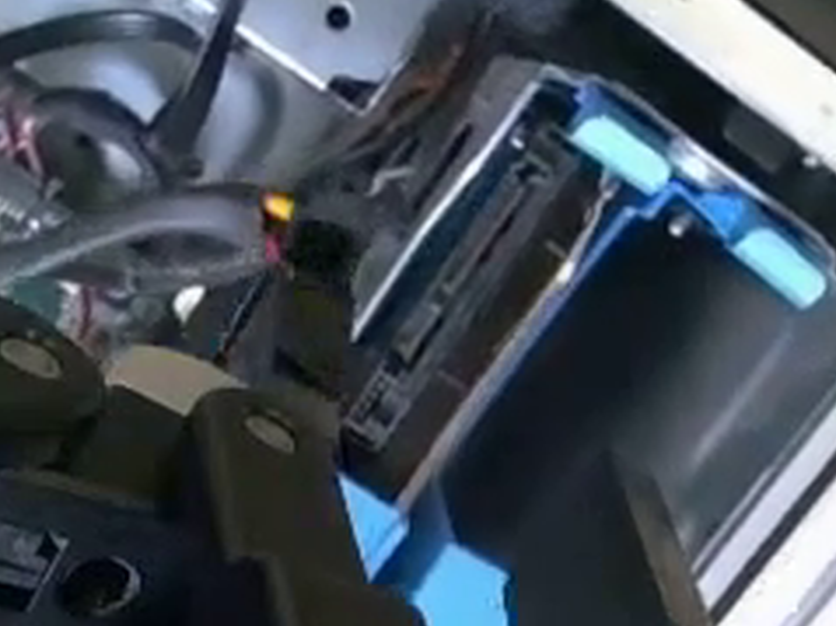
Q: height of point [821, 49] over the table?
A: Its height is 0.163m.
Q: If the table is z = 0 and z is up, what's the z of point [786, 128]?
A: Its height is 0.163m.
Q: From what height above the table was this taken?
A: The camera is at 0.364m.
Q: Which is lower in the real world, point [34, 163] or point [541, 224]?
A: It's point [34, 163].
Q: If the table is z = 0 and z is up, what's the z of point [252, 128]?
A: Its height is 0.000m.
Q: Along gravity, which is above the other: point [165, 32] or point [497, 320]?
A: It's point [497, 320].
